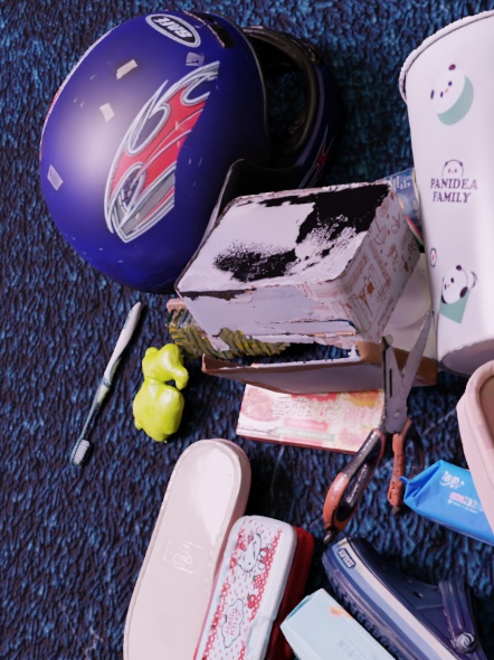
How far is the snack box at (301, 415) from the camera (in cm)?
99.6
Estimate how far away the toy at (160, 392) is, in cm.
105.7
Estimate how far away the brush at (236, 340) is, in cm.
104.1
